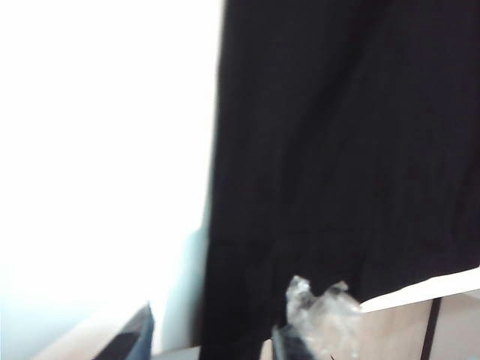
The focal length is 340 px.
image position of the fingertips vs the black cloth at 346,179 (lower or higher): lower
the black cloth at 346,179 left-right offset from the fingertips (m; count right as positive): 0.067
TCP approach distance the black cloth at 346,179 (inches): 4.4
